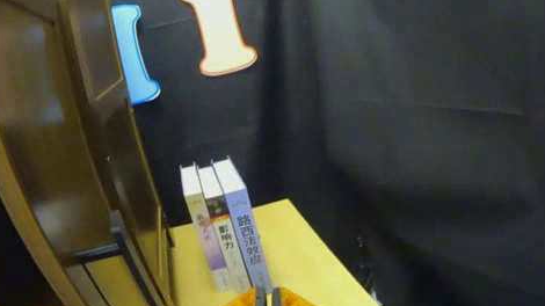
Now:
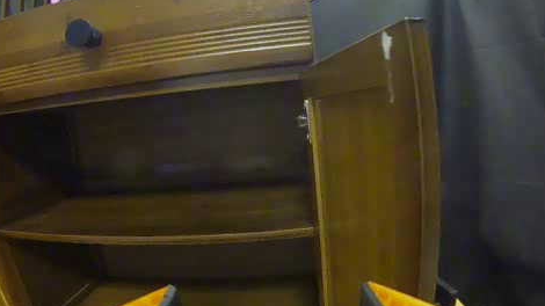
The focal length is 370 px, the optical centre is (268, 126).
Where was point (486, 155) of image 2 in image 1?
[326, 77]
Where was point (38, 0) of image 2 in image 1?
out of view
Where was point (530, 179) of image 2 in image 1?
[372, 98]
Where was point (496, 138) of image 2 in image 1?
[334, 58]
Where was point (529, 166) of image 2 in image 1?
[369, 85]
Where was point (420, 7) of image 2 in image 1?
out of view
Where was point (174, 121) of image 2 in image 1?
out of view
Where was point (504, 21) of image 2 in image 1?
out of view
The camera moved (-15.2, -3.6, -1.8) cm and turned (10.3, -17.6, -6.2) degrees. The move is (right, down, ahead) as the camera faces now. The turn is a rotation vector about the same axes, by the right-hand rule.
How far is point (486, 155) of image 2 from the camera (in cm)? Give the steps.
In image 1: (326, 77)
Lens distortion: too large to triangulate
Estimated depth: about 85.6 cm
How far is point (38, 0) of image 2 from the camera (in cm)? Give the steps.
In image 1: out of view, so can't triangulate
Estimated depth: about 64.7 cm
